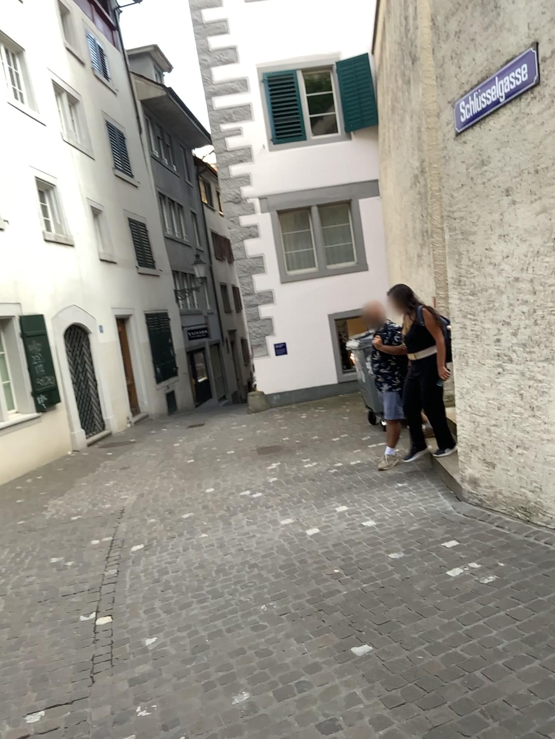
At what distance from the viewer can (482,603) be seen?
2875 millimetres

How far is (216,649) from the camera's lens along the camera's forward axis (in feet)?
10.1

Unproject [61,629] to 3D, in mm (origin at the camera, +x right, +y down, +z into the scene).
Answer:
(-1323, 1647, 3791)

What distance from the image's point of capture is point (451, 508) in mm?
4344

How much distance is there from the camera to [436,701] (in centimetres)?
222

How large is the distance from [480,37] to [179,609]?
3843mm

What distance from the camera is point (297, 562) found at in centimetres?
401

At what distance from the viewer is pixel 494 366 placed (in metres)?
3.87

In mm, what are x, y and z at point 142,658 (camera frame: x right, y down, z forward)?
(-691, 1526, 3170)

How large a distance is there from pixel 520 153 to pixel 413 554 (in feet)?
7.80

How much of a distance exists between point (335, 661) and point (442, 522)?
1.69m

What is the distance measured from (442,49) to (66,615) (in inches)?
176

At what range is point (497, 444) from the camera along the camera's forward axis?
3918mm

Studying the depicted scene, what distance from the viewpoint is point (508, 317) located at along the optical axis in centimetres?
368

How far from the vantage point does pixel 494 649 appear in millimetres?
2461

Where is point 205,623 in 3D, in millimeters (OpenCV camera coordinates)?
(-391, 1446, 3402)
